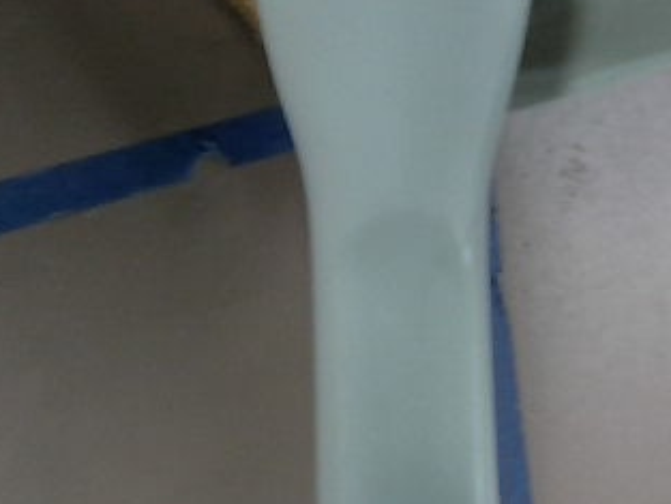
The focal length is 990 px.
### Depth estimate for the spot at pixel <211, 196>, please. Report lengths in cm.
20.5

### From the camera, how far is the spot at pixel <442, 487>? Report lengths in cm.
13.2

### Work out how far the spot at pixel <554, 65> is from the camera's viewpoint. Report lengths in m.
0.177

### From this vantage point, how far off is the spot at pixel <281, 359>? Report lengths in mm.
220

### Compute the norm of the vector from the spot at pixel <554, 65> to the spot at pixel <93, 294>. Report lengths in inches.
3.9

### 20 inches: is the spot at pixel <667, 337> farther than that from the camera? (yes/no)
No.

